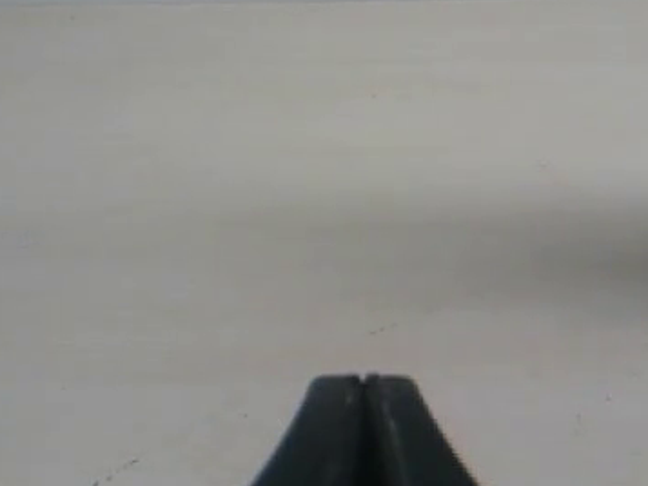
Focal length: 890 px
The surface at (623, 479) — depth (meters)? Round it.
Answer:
Its depth is about 0.31 m.
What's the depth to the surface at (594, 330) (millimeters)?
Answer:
About 370 mm.
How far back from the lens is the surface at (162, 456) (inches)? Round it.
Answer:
I'd say 13 in.
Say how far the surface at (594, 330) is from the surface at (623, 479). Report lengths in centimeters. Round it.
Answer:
Just about 7 cm.
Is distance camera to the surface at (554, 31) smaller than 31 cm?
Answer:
Nope.
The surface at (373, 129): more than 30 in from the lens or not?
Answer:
Nope.
